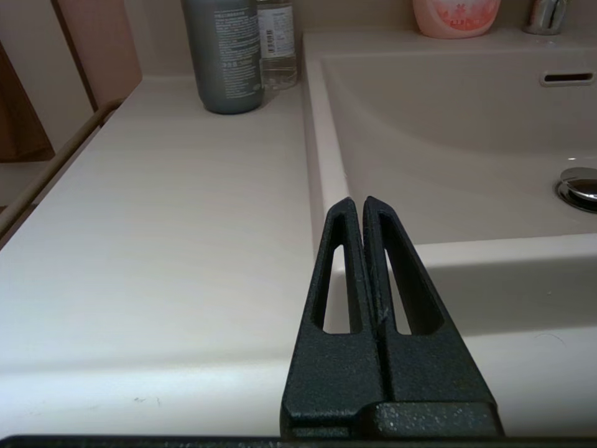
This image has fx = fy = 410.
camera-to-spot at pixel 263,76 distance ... 50.1 cm
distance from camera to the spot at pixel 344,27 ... 54.0 cm
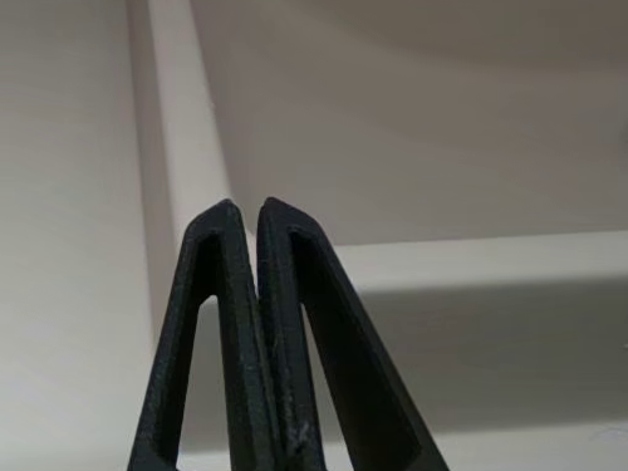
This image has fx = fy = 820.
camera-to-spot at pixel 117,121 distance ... 33.7 cm
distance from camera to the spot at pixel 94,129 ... 33.0 cm
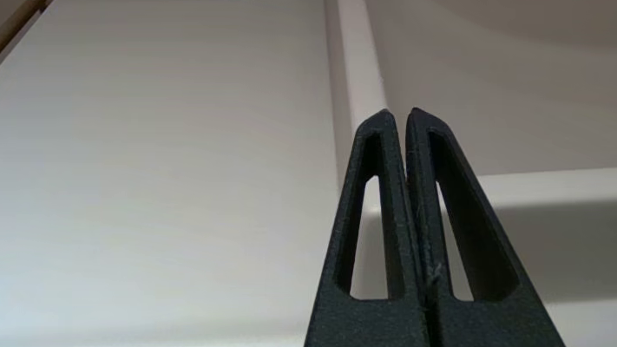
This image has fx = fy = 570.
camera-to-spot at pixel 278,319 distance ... 22.6 cm
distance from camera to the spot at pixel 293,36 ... 40.2 cm
